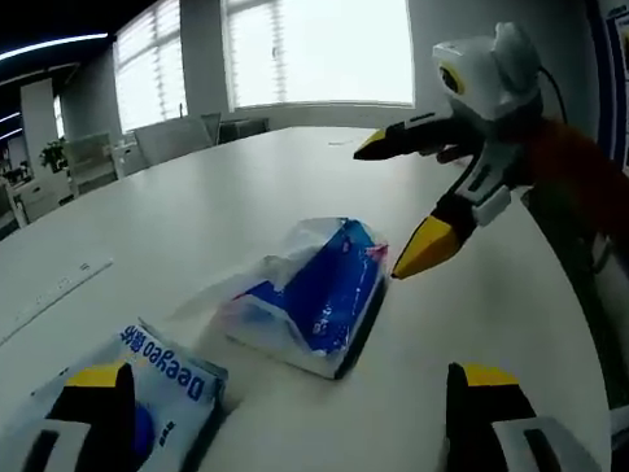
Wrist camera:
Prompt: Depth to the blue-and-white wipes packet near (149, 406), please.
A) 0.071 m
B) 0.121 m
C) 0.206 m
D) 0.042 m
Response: B

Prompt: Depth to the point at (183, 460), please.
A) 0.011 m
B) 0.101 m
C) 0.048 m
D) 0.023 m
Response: B

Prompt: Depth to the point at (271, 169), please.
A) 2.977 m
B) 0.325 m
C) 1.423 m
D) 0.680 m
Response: D

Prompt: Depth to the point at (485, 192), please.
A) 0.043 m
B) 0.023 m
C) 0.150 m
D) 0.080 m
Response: C

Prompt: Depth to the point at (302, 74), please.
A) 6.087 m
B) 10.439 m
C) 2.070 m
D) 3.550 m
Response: C

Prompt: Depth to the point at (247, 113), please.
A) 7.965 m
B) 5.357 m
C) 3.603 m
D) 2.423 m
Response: D

